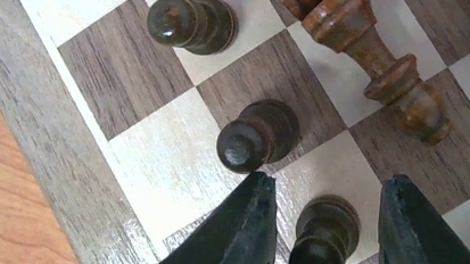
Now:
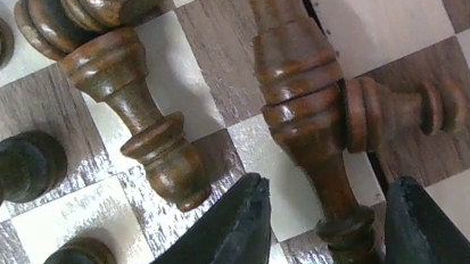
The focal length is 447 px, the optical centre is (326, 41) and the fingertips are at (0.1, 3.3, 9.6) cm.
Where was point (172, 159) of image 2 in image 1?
[415, 96]
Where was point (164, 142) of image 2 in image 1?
[406, 81]
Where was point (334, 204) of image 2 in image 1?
out of view
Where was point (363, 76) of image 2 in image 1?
out of view
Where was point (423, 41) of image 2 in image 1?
out of view
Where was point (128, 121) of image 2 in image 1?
[367, 67]
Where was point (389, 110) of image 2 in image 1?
out of view
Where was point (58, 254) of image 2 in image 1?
[310, 208]
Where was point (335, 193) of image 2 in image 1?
out of view
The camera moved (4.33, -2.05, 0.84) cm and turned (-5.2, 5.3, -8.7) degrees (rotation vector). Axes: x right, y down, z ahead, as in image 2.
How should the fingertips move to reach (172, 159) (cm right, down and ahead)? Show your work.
Same point in image 1: (415, 96)
Lens distortion: small
Without the rotation = (415, 96) rotated by (5.2, -5.3, 8.7) degrees = (366, 64)
Disparity in x = 366 − 172 = 194 px
Pixels from centre = 366 − 326 = 40 px
Depth = (focal length × move right − pixels from centre × move ahead) / disparity = (447 × 4.33 − 40 × 0.84) / 194 = (1935.51 − 33.6) / 194 = 1901.91 / 194 = 9.8 cm
Right of the camera = (x − centre x) × depth / focal length = (172 − 326) × 9.8 / 447 = -3.4 cm
Down from the camera = (y − centre y) × depth / focal length = (159 − 41) × 9.8 / 447 = 2.6 cm
From the fingertips = (right, down, depth) − fingertips = (-3.4, 2.6, 9.8) − (0.1, 3.3, 9.6) = (-3.5, -0.7, 0.2) cm
Between the fingers? maybe
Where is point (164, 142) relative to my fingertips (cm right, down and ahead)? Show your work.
Same point in image 1: (406, 81)
Lens distortion: small
Without the rotation = (406, 81) rotated by (5.2, -5.3, 8.7) degrees = (360, 49)
Disparity in x = 360 − 164 = 196 px
Pixels from centre = 360 − 326 = 34 px
Depth = (focal length × move right − pixels from centre × move ahead) / disparity = (447 × 4.33 − 34 × 0.84) / 196 = (1935.51 − 28.56) / 196 = 1906.95 / 196 = 9.7 cm
Right of the camera = (x − centre x) × depth / focal length = (164 − 326) × 9.7 / 447 = -3.5 cm
Down from the camera = (y − centre y) × depth / focal length = (142 − 41) × 9.7 / 447 = 2.2 cm
From the fingertips = (right, down, depth) − fingertips = (-3.5, 2.2, 9.7) − (0.1, 3.3, 9.6) = (-3.6, -1.1, 0.1) cm
Between the fingers? maybe
